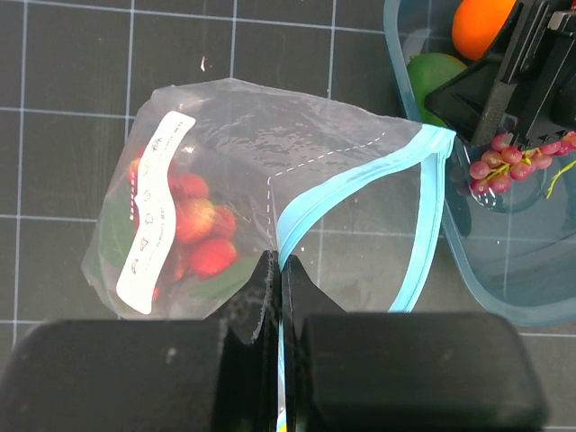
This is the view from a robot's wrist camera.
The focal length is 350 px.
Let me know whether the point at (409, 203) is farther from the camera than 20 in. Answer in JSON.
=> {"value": false}
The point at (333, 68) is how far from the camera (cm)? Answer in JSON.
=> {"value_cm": 37.5}
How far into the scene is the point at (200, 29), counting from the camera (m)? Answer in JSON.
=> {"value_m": 0.364}
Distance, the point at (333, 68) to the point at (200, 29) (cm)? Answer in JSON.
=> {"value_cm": 14.5}
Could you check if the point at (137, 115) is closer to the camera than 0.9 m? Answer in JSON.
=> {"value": true}
